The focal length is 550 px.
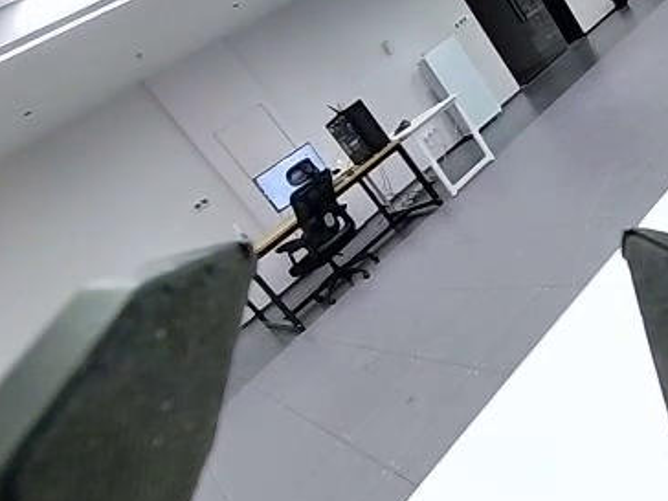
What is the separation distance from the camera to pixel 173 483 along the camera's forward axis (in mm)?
75

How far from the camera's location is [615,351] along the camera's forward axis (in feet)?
1.57

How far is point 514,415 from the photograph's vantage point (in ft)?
1.63

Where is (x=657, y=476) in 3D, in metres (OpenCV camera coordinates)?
(0.212, 0.148, 0.350)

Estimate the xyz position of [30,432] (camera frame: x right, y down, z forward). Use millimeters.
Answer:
(-28, 17, 56)

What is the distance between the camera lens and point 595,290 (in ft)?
1.91

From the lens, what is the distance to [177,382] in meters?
0.07

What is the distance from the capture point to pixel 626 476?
367 mm

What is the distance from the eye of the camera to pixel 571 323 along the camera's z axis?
0.56 m

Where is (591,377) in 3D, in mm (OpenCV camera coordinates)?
(228, 112, 473)

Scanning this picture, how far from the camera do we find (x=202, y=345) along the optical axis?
0.08 metres

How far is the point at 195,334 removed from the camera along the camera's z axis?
7.8cm
